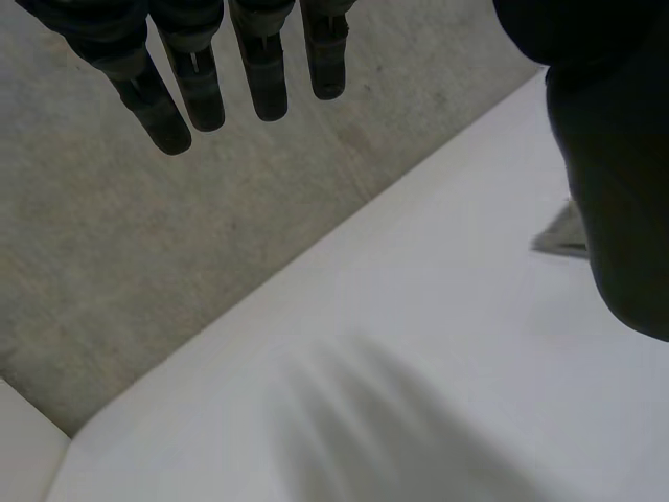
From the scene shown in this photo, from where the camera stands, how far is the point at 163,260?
0.59 m

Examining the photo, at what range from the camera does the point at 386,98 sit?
2.252 feet

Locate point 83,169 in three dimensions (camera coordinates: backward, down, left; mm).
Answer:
(-540, -112, 335)

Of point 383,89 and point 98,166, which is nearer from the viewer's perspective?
point 98,166

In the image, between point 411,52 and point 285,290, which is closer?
point 285,290

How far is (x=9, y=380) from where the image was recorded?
21.21 inches

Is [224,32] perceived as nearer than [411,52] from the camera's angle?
Yes

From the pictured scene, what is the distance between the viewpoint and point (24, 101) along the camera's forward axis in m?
0.51

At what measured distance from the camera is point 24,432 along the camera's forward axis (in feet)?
1.61

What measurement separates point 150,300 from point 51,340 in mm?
133

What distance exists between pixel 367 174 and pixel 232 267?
0.882 feet

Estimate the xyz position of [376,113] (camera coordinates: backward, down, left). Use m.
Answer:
(-0.683, -0.235, -0.069)

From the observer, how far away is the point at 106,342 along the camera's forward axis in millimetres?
575

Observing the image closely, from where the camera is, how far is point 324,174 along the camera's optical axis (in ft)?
2.17

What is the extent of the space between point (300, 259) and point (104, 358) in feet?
1.03

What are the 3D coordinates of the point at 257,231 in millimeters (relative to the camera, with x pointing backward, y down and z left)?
(-635, -35, 120)

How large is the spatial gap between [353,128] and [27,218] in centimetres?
47.9

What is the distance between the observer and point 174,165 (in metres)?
0.58

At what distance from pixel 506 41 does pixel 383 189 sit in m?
0.38

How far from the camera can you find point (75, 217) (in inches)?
21.41

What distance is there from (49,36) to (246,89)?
0.807 ft
